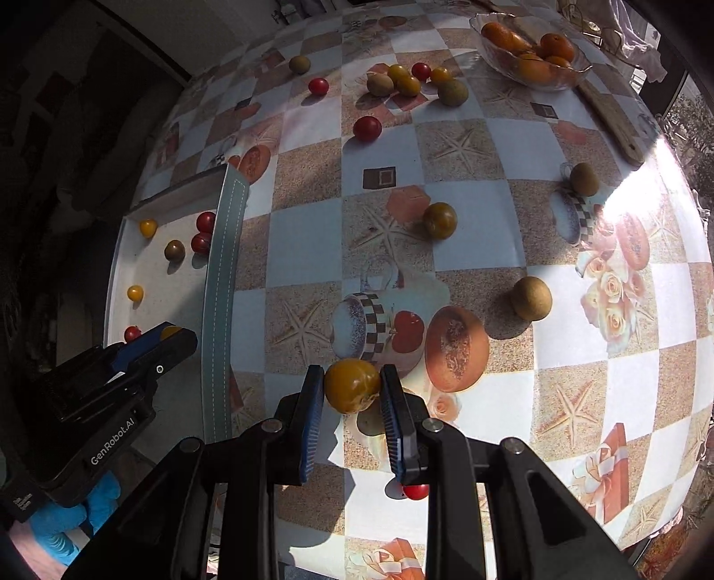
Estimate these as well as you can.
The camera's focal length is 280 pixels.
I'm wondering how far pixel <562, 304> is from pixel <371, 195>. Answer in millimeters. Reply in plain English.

Around 155 mm.

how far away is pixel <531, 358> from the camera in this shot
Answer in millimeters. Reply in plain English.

The depth is 142 mm.

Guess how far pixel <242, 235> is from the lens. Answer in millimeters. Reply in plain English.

I'd say 227 mm.

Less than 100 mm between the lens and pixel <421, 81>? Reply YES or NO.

NO

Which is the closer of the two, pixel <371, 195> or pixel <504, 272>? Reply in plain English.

Pixel <504, 272> is in front.

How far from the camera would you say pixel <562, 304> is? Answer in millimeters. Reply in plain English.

It's 139 mm away.

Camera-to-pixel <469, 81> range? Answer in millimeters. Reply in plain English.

Depth: 178 mm.

